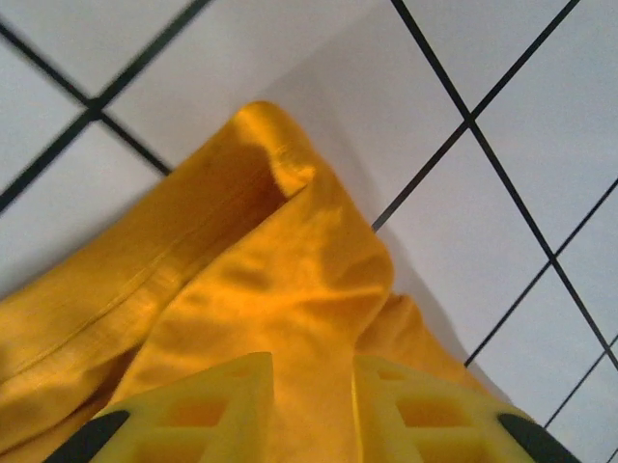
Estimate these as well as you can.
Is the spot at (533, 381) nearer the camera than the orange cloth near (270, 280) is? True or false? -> False.
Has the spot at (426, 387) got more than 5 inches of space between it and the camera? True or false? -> False.
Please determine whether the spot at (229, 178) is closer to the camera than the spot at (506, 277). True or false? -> True.
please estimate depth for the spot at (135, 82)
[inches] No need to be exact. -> Approx. 4 inches.
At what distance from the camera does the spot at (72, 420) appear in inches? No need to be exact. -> Approx. 5 inches.
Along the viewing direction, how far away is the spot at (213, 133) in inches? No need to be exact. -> Approx. 5 inches.
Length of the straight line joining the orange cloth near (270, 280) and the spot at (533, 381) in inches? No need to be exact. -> Approx. 8 inches.
